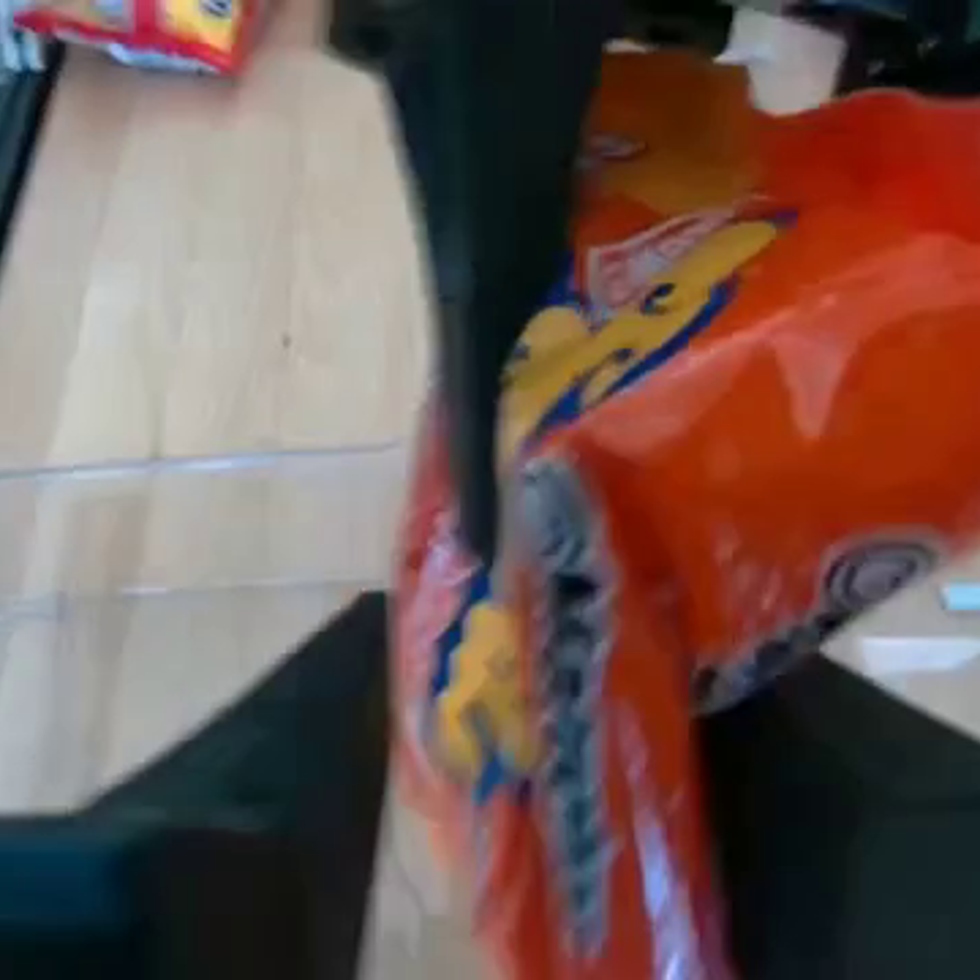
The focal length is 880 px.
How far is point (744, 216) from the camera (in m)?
0.079
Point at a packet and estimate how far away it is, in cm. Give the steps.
Pixel: (170, 39)
Opposite edges: (50, 36), (251, 36)
Size in pixels = 251 - 50 = 201 px
Physical size ~ 10.8 cm
Depth = focal length * physical size / size in pixels = 880 * 10.8 / 201 = 47.3 cm
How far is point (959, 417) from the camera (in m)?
0.064
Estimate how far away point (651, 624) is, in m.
0.073
